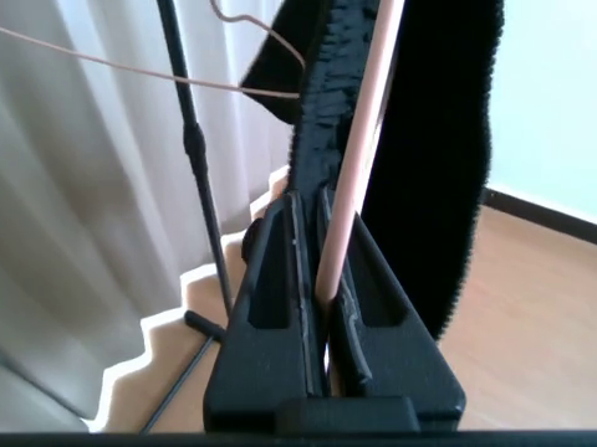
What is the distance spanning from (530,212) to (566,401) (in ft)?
2.367

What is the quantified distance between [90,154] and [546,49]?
1312mm

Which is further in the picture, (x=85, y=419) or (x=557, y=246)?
(x=557, y=246)

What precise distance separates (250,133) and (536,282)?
1.137 meters

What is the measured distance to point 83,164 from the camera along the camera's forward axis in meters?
0.794

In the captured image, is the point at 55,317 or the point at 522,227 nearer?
the point at 55,317

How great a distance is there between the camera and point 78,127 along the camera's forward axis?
73.8 centimetres

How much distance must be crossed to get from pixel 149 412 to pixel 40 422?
0.319 meters

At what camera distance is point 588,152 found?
1396 mm

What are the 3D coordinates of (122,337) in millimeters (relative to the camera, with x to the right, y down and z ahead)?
(-496, 320, 1120)

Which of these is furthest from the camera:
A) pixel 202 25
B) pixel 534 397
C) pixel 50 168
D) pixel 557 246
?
pixel 557 246

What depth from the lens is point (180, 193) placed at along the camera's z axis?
112.9cm

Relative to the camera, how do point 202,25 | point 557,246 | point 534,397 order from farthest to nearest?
point 557,246 > point 534,397 > point 202,25

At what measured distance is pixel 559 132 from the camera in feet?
4.603

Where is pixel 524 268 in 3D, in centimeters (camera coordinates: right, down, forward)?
(82.3, 16.6, 152.9)

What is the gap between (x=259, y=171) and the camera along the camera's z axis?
1546 millimetres

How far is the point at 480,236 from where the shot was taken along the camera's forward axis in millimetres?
1614

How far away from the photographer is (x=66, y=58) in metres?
0.655

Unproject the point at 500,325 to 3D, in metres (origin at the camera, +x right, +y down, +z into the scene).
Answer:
(0.665, 0.339, 1.377)

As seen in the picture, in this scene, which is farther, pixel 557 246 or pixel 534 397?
pixel 557 246

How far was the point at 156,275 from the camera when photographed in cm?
114.4

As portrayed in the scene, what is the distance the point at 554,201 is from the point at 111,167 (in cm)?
154.9

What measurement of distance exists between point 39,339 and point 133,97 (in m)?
0.558
